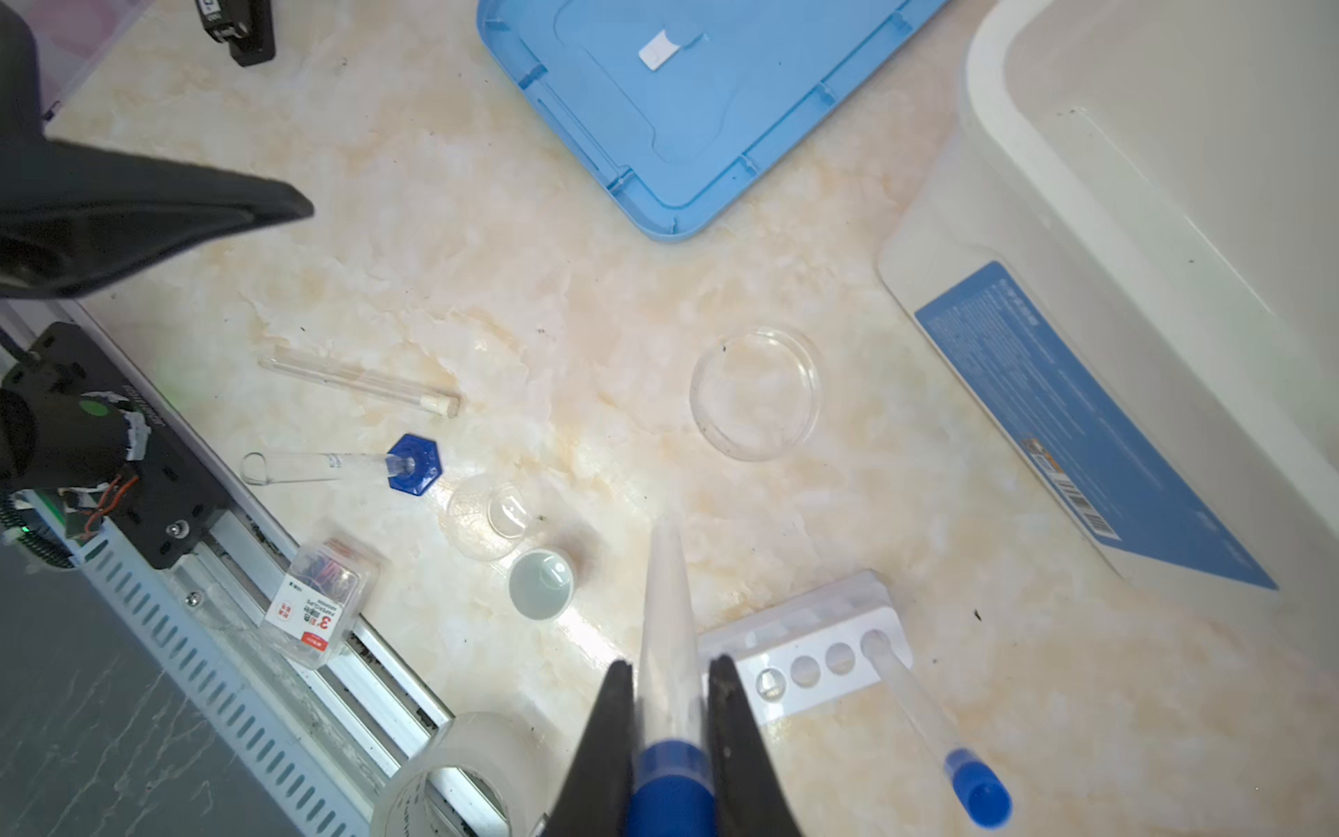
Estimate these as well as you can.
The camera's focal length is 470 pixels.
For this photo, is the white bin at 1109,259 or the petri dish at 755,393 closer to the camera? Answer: The white bin
